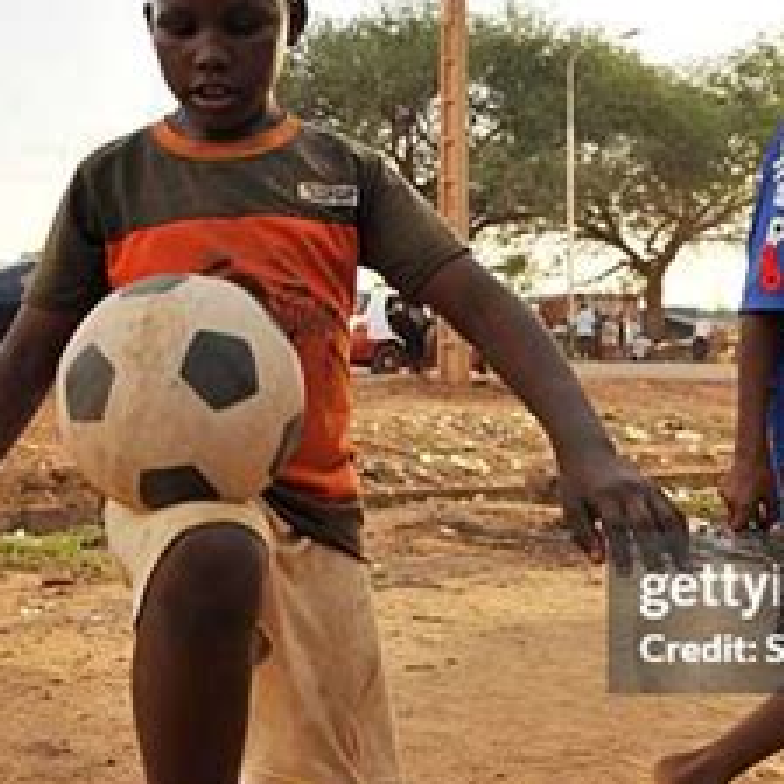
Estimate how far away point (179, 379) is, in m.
2.027
